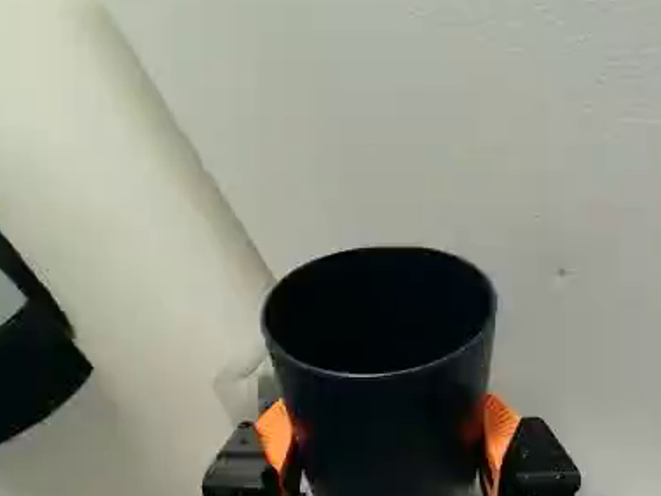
1. How far is pixel <272, 151> to pixel <161, 290>?
1. 107 millimetres
2. 64 millimetres
3. 301 millimetres
4. 180 millimetres
4
2. Please tell me the depth of pixel <503, 128> as seen from the camera.
1. 208 millimetres
2. 372 millimetres
1
3. how far is it pixel <503, 128> to pixel <621, 292>
1. 183 millimetres
2. 103 millimetres
2
4. What distance is pixel <210, 135> from the camera at?
1. 818 millimetres
2. 385 millimetres
2
5. Estimate how far pixel <339, 18> lies from pixel <210, 135> in the physical scene.
1. 57 millimetres
2. 100 millimetres
3. 175 millimetres
4. 33 millimetres
3
6. which of pixel <621, 292> and pixel <339, 18> does the camera see from farther away
1. pixel <339, 18>
2. pixel <621, 292>
1
7. What distance separates pixel <272, 151> from the camera?
1. 338 millimetres
2. 489 millimetres
1
8. Along the viewing direction, how far away is pixel <161, 290>?
1. 416 millimetres
2. 819 millimetres
1
